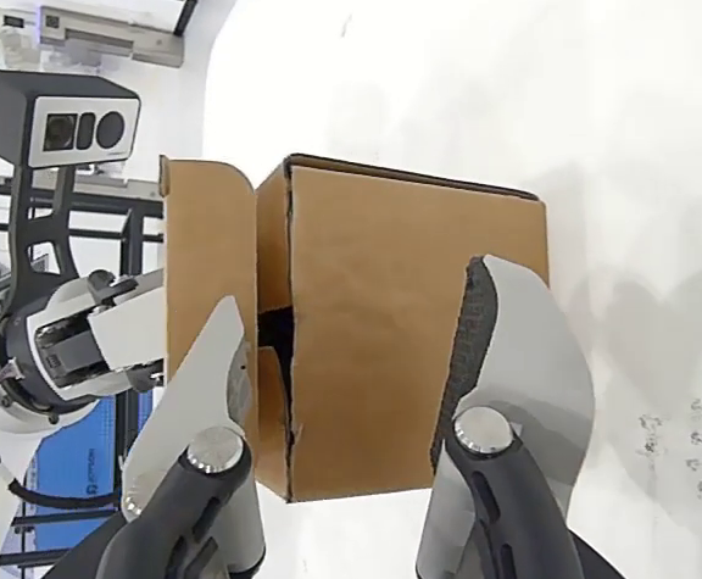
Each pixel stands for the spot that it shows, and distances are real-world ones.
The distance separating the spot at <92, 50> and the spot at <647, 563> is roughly 426 centimeters.
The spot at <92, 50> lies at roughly 369 centimeters from the camera.
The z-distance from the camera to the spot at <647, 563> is 14 centimeters.
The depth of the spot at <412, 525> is 24 centimeters.
